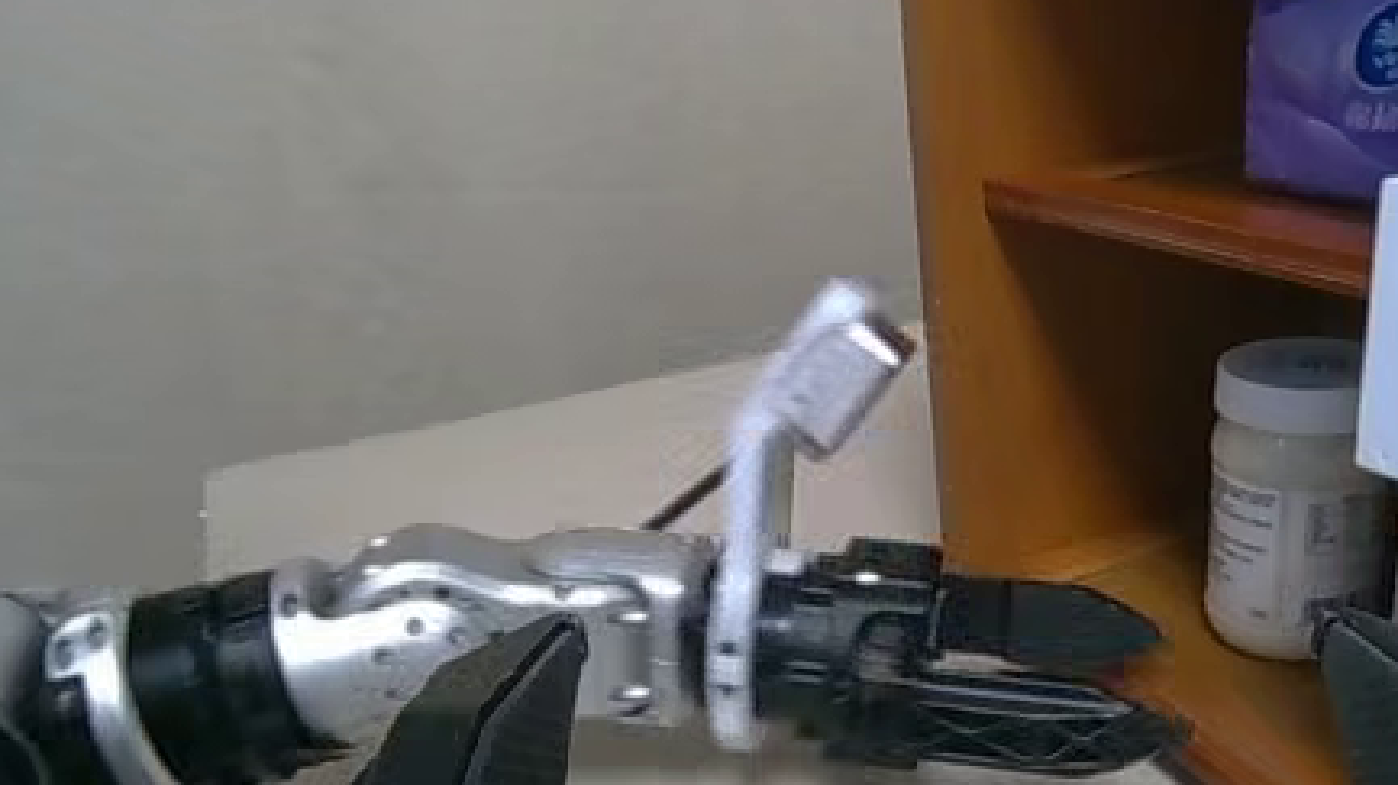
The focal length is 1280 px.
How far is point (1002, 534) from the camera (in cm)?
45.0
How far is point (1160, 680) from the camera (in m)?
0.39
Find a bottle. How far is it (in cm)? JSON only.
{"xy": [1299, 518], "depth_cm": 35.3}
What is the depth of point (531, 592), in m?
0.34
